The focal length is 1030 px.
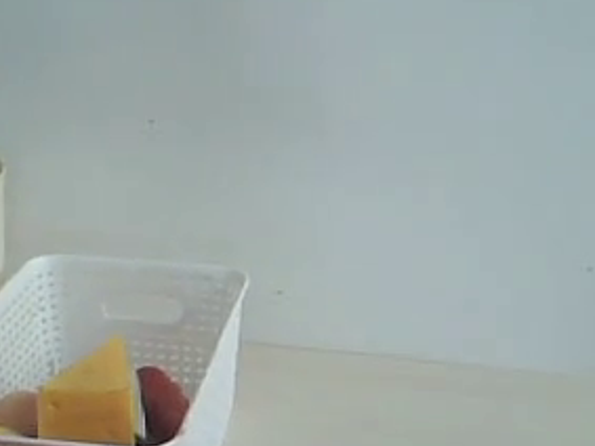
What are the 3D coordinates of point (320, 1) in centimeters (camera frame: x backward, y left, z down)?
(-65.4, -1.4, -13.9)

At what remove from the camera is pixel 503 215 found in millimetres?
693

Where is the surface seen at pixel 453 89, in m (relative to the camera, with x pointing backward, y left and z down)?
(-0.663, -0.099, -0.085)

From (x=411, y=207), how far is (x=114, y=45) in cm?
22.6

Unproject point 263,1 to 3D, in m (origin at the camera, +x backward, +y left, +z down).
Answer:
(-0.660, 0.021, -0.140)

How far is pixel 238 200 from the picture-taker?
721mm

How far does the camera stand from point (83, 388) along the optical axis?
52.7 cm

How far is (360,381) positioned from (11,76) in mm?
319

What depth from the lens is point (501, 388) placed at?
28.07 inches

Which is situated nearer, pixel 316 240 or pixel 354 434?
pixel 354 434

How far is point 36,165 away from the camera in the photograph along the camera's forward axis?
0.74 m

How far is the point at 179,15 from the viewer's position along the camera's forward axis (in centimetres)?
67.4

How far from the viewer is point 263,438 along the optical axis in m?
0.65

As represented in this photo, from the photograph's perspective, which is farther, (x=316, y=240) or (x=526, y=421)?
(x=316, y=240)

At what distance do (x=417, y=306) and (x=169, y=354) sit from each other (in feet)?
0.58

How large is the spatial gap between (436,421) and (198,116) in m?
0.26

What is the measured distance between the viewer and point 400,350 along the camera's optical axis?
2.457ft

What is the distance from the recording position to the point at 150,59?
2.261 feet

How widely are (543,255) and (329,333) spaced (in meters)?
0.16

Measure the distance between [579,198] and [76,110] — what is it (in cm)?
34.2
